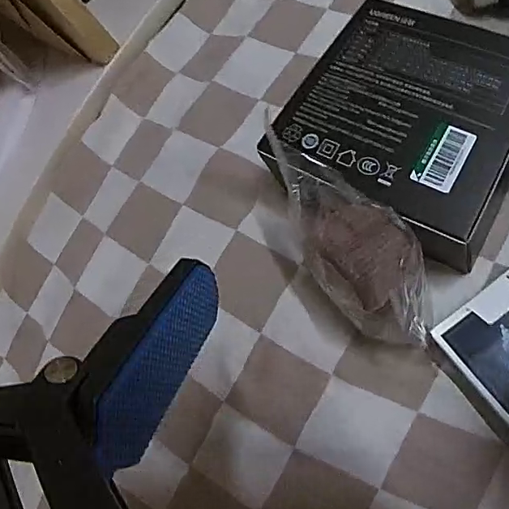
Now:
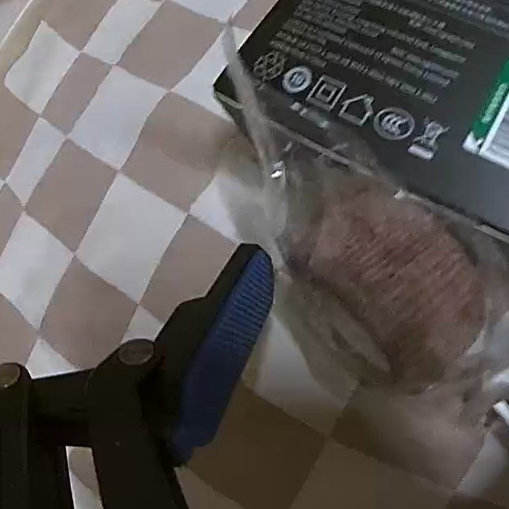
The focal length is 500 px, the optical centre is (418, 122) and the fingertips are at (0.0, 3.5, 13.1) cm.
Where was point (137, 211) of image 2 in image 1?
[198, 231]
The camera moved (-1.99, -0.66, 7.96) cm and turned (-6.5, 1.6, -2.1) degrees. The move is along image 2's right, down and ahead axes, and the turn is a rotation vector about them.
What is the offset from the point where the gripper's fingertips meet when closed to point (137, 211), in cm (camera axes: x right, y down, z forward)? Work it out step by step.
Same point in image 1: (198, 231)
Lens distortion: too large to triangulate
Depth by eye ≈ 15.8 cm
Right of the camera ≈ -10.2 cm
Down from the camera ≈ 3.2 cm
From the fingertips = (right, down, depth) - fingertips = (-10.2, 3.2, 15.8) - (0.0, 3.5, 13.1) = (-10.2, -0.3, 2.7) cm
Would the fingertips close on that exact spot? no
